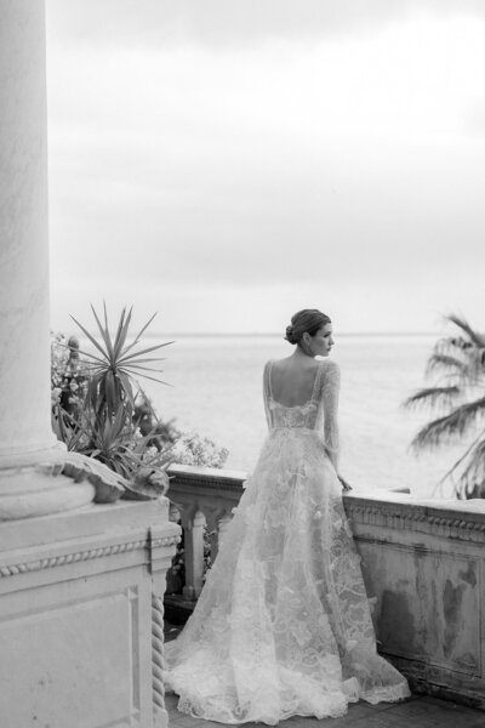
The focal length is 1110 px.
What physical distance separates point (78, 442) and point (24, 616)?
10.1ft

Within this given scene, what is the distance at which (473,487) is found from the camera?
21.4 meters

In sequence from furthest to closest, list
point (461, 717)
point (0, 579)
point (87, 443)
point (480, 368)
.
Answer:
1. point (480, 368)
2. point (87, 443)
3. point (461, 717)
4. point (0, 579)

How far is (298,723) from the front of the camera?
5051 mm

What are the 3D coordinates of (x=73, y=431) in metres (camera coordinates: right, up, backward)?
(-1.10, -0.44, -7.22)

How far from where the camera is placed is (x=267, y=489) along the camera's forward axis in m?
5.92

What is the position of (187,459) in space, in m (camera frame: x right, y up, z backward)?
(-0.43, -0.73, -8.59)

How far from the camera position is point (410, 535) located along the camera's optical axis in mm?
5637

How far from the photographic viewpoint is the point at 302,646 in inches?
217

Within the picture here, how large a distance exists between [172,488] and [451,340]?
15.6m

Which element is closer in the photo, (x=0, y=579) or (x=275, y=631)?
(x=0, y=579)

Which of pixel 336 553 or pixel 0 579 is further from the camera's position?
pixel 336 553

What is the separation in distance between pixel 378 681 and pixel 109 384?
3021 mm

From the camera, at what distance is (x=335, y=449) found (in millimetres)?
5883

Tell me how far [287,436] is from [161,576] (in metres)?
1.74

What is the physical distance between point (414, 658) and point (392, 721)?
1.84 feet

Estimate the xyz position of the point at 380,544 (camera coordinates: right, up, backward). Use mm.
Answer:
(712, -932, -5770)

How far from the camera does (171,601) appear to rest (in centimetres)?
682

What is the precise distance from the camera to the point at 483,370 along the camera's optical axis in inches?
843

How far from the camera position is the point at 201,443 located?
9227 millimetres

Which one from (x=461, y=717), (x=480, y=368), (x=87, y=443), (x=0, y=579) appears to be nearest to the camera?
(x=0, y=579)

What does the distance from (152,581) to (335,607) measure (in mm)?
1546
